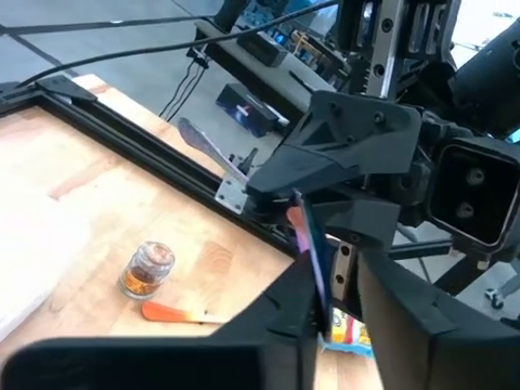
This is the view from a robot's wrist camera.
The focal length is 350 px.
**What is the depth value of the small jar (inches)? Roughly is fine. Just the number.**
14

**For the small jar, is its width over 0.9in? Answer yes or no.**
yes

